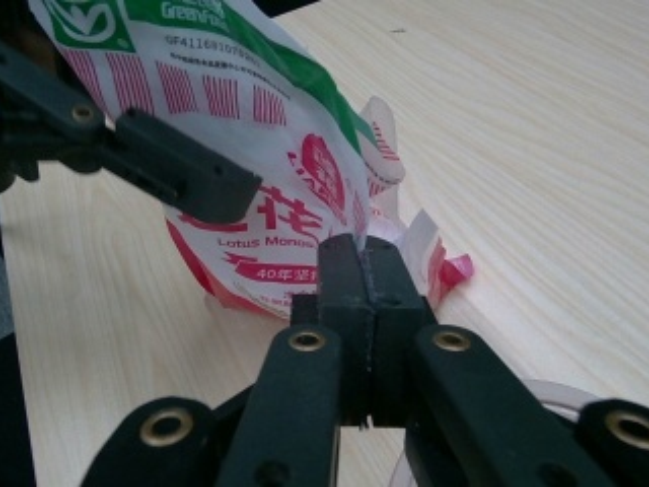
Not the pixel distance, the real one: how far is pixel <376, 57> from pixel <134, 143>?
A) 33 cm B) 62 cm
A) 33 cm
Pixel <520, 256>: more than 10 cm from the lens or not?
A) No B) Yes
B) Yes
How far apart are pixel <495, 118> and pixel <520, 256> in real space, point to point?
A) 13 cm B) 6 cm
A) 13 cm
how far away is pixel <491, 155> from the camera in this shot
A) 95 cm B) 31 cm C) 54 cm D) 165 cm
B) 31 cm
What's nearer the camera in this picture, pixel <570, 207> or pixel <303, 108>?
A) pixel <570, 207> B) pixel <303, 108>
B) pixel <303, 108>
